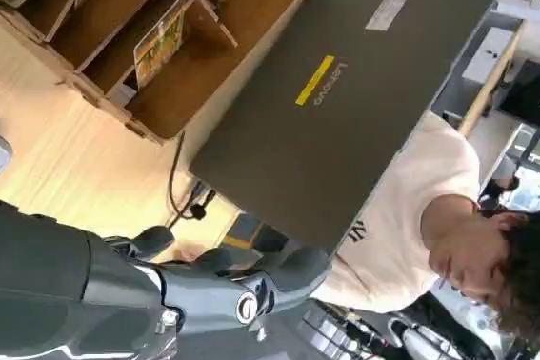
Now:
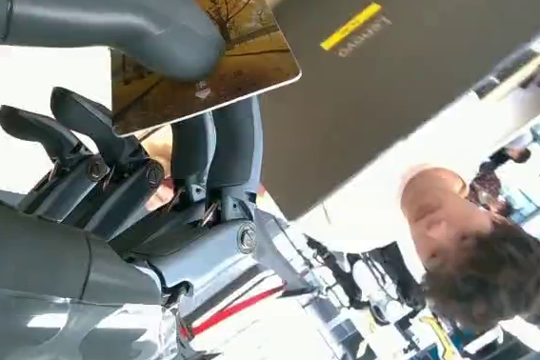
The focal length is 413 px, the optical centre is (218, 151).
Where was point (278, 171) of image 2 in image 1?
[297, 218]
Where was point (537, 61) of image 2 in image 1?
[486, 90]
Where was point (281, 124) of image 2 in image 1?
[285, 177]
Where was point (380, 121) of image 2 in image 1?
[371, 143]
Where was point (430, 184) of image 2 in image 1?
[441, 210]
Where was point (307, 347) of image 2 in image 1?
out of view
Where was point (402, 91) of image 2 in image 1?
[380, 113]
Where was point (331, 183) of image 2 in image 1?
[350, 210]
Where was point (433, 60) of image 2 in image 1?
[395, 81]
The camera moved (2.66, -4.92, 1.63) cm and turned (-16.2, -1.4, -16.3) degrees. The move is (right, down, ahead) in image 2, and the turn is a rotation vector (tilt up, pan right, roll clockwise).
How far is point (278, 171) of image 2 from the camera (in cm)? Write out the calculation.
Same point in image 1: (297, 218)
Lens distortion: small
With the camera's turn undone = (297, 218) rotated by (16.2, 1.4, 16.3) degrees = (301, 123)
Shift in y = 123 - 171 = -48 px
Pixels from centre = 123 - 151 = -28 px
Depth = (focal length · move down - pixels from centre · move ahead) / shift = (413 · (-4.92) - (-28) · 1.63) / (-48) = (-2031.96 - (-45.64)) / (-48) = -1986.32 / (-48) = 41.4 cm
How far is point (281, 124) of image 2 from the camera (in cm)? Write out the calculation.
Same point in image 1: (285, 177)
Lens distortion: small
With the camera's turn undone = (285, 177) rotated by (16.2, 1.4, 16.3) degrees = (303, 80)
Shift in y = 80 - 124 = -44 px
Pixels from centre = 80 - 151 = -71 px
Depth = (focal length · move down - pixels from centre · move ahead) / shift = (413 · (-4.92) - (-71) · 1.63) / (-44) = (-2031.96 - (-115.73)) / (-44) = -1916.23 / (-44) = 43.6 cm
